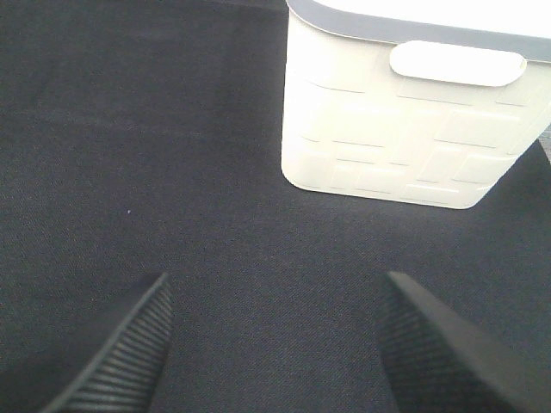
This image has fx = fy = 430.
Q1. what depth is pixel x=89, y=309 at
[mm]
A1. I'd say 354 mm.

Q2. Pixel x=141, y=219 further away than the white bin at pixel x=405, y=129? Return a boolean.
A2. True

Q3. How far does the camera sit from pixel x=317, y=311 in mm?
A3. It's 370 mm away.

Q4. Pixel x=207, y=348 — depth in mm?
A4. The depth is 343 mm.

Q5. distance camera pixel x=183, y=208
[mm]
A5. Maybe 425 mm.

